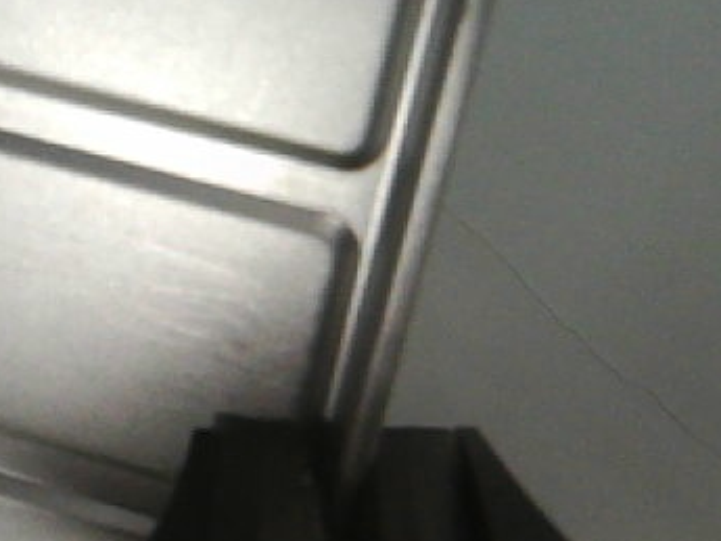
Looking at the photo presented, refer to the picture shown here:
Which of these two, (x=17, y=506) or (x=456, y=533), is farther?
(x=17, y=506)

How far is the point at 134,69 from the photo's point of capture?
12.1cm

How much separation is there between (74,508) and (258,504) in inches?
2.05

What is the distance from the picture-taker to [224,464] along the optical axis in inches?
4.08

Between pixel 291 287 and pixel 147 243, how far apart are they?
0.019 meters

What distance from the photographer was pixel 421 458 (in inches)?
4.21

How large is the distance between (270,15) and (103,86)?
0.86 inches

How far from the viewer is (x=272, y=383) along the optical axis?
0.129 meters

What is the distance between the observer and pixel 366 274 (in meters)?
0.121

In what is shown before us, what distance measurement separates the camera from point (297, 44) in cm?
11.8

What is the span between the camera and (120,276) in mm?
128

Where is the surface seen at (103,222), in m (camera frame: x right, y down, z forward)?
(-0.031, -0.006, 0.126)

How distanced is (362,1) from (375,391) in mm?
45

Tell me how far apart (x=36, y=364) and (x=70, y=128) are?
0.032 meters

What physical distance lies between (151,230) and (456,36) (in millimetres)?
43

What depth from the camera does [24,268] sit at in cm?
12.9

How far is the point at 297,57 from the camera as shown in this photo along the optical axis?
119mm

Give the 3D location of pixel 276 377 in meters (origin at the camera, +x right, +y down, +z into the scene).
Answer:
(-0.010, 0.013, 0.129)

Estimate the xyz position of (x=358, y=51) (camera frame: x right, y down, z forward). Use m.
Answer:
(0.000, -0.025, 0.118)
